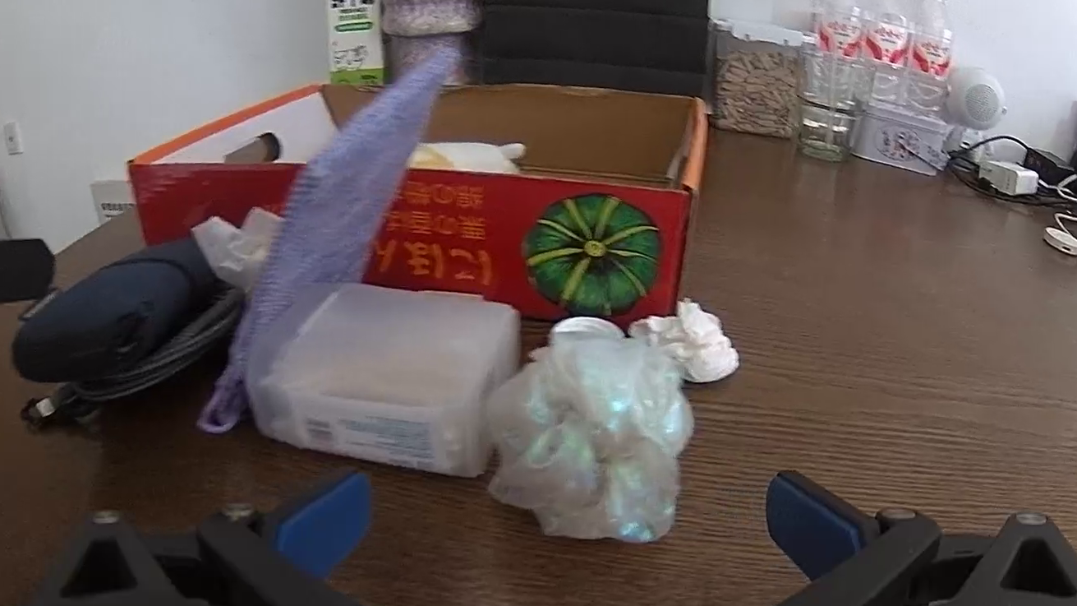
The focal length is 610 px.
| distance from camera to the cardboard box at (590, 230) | 10.0 in. |
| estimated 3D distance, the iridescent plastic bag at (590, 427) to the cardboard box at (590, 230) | 4.5 in. |
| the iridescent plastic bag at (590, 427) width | 2.2 in. |
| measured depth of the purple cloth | 6.9 in. |
